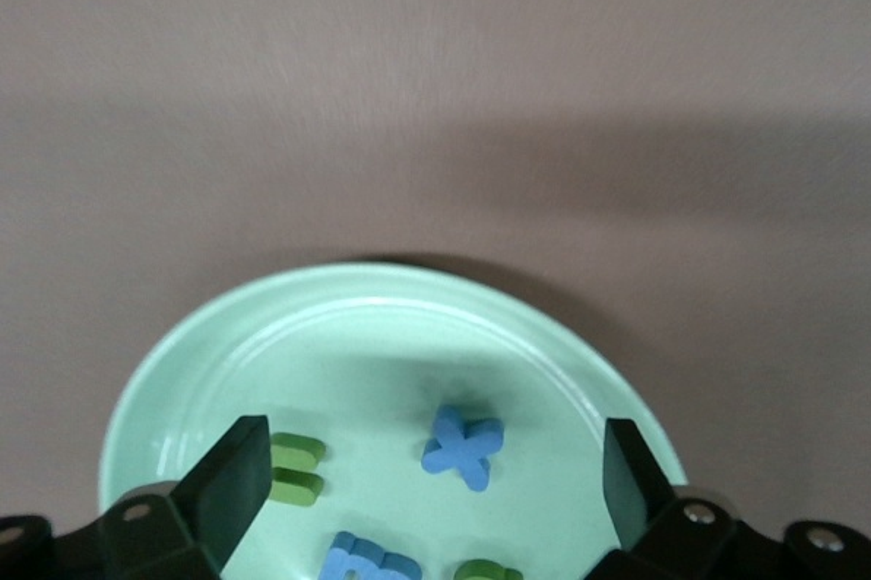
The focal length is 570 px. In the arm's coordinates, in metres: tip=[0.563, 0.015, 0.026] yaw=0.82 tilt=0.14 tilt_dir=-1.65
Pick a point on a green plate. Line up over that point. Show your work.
Green plate: pixel (364, 333)
Where the gripper would land: (451, 404)
Gap right in the image ~ -0.029 m
Gap up in the image ~ 0.024 m
Image right, in the arm's axes = (cos(yaw), sin(yaw)) = (cos(0.82), sin(0.82)) = (0.682, 0.731)
Image up, in the arm's axes = (-sin(yaw), cos(yaw)) = (-0.731, 0.682)
Move = gap right * image right + gap up * image up = -0.029 * (0.682, 0.731) + 0.024 * (-0.731, 0.682) = (-0.037, -0.005) m
New position = tip + move = (0.563, 0.015) + (-0.037, -0.005) = (0.526, 0.010) m
Distance to move = sqrt((-0.037)**2 + (-0.005)**2) = 0.037 m
Lined up to begin with (within 0.02 m)? 0.037 >= 0.02, so no
